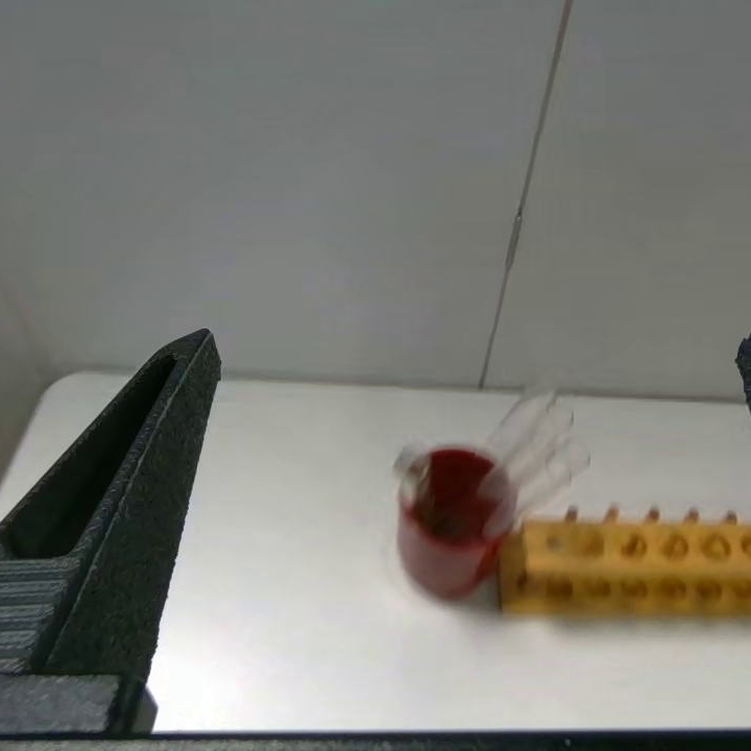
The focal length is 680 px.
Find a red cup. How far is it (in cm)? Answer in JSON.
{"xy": [457, 523], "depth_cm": 49.7}
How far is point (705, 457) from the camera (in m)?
0.615
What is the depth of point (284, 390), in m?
0.632
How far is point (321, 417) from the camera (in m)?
0.614
